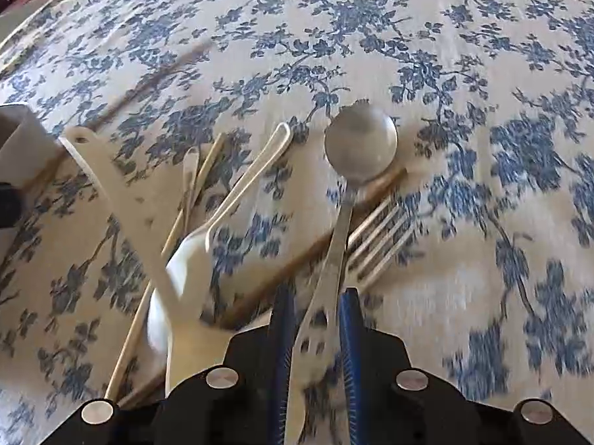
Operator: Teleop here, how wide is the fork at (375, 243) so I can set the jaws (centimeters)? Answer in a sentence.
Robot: The width of the fork at (375, 243) is 2.5 cm.
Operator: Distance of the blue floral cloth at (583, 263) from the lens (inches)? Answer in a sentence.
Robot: The blue floral cloth at (583, 263) is at a depth of 6.9 in.
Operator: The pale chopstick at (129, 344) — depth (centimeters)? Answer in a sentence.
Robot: Relative to the camera, the pale chopstick at (129, 344) sits at a depth of 18.4 cm.
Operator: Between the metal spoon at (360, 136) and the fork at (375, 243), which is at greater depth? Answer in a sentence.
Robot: Of the pair the metal spoon at (360, 136) and the fork at (375, 243), the one farther out is the metal spoon.
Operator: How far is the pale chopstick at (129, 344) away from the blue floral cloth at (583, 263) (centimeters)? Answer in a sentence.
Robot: The segment joining the pale chopstick at (129, 344) and the blue floral cloth at (583, 263) has a length of 23.7 cm.
